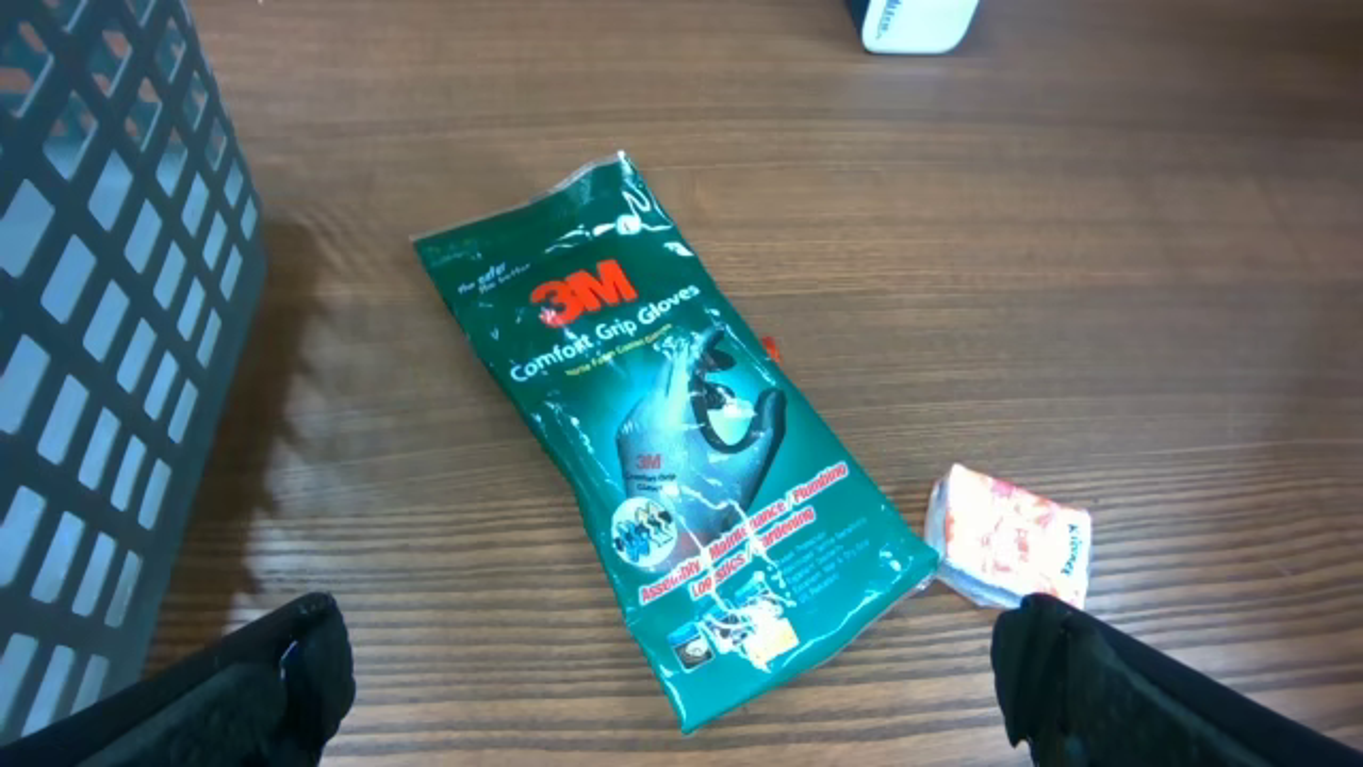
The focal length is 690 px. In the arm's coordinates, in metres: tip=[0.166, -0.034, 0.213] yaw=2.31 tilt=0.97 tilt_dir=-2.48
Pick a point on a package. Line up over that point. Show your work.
Package: at (759, 550)
Where the gripper would land: (615, 725)
Gap right in the image ≈ 0.060 m
Gap up in the image ≈ 0.072 m
Image right, in the arm's axes = (cos(yaw), sin(yaw)) = (cos(2.31), sin(2.31)) = (-0.674, 0.739)
Image up, in the arm's axes = (-sin(yaw), cos(yaw)) = (-0.739, -0.674)
Move = gap right × image right + gap up × image up = 0.060 × (-0.674, 0.739) + 0.072 × (-0.739, -0.674) = (-0.094, -0.004) m
New position = tip + move = (0.166, -0.034) + (-0.094, -0.004) = (0.072, -0.038) m
Length of the move = √((-0.094)² + (-0.004)²) = 0.094 m
Already lined up (within 0.02 m)? 0.094 ≥ 0.02, so no
